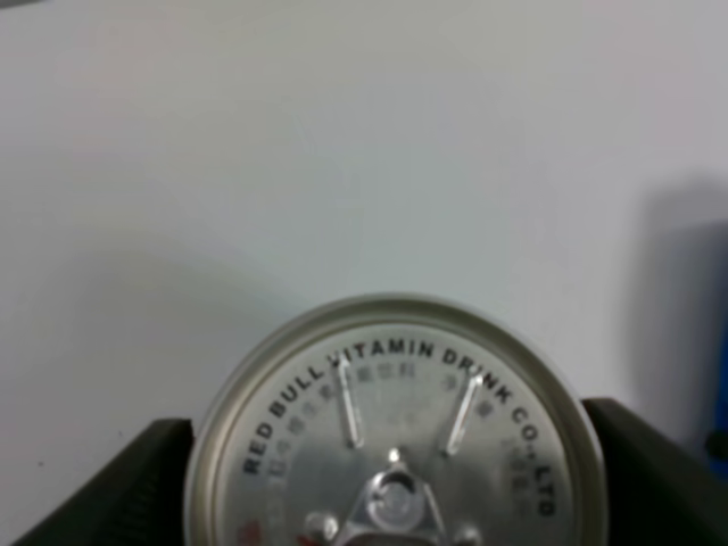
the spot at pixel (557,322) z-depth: 21.7 cm
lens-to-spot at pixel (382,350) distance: 9.8 cm
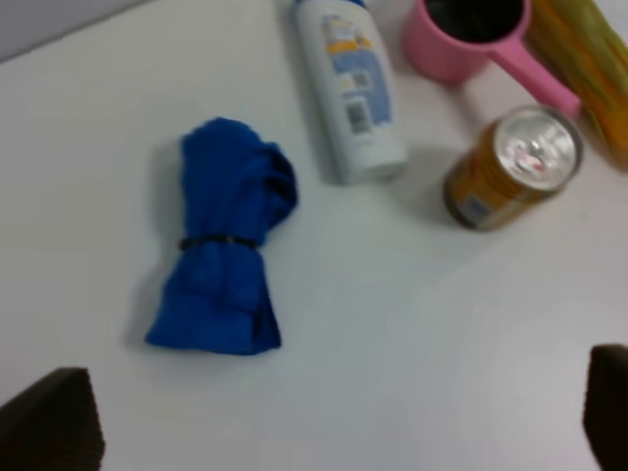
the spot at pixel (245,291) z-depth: 34.7 cm
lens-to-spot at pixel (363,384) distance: 39.8 cm
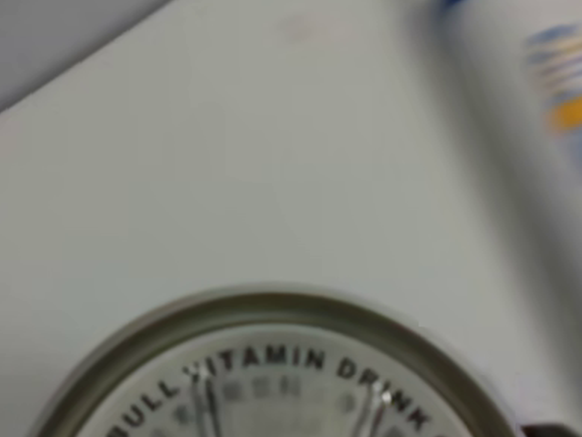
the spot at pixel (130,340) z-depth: 9.8 cm
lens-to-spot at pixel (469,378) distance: 10.0 cm
